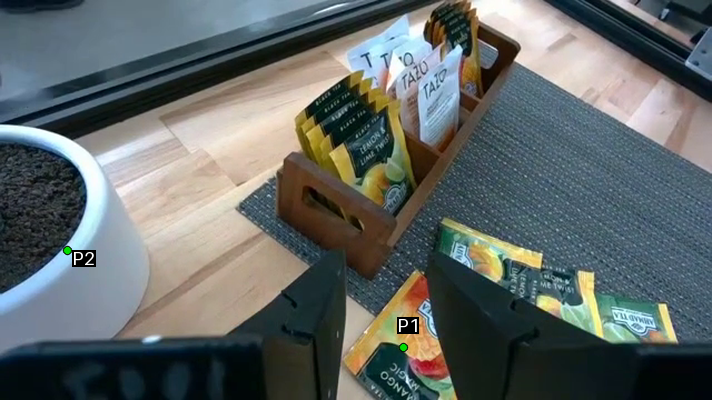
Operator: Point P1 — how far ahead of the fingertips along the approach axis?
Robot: That'd be 2.8 in.
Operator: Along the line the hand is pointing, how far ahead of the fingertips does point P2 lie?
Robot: That'd be 0.9 in.
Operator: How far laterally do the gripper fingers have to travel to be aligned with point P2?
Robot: That's 4.7 in left.
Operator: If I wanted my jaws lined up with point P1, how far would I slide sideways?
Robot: 0.6 in right, more or less.
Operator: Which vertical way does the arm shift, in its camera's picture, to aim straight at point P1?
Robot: Head down to aim at point P1.
